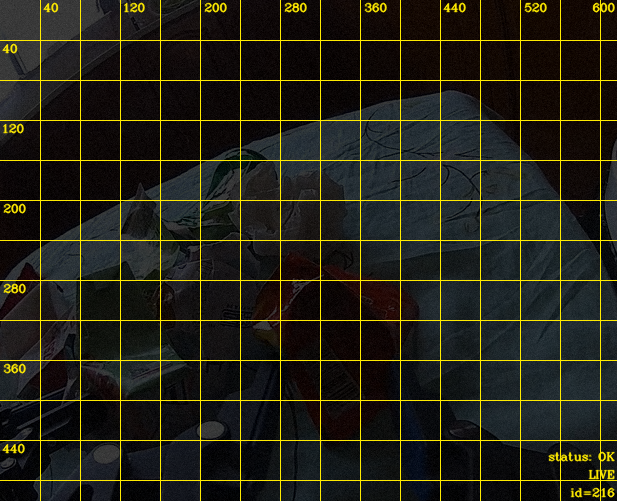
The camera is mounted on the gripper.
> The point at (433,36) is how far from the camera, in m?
0.736
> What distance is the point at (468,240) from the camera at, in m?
0.176
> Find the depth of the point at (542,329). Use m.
0.126
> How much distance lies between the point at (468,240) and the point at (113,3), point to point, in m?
2.039
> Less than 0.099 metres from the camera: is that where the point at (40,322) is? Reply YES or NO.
NO
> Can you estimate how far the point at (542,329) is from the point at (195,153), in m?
1.489
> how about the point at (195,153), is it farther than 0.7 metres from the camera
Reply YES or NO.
YES
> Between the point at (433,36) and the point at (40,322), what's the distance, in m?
0.947
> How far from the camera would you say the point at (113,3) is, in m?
1.301
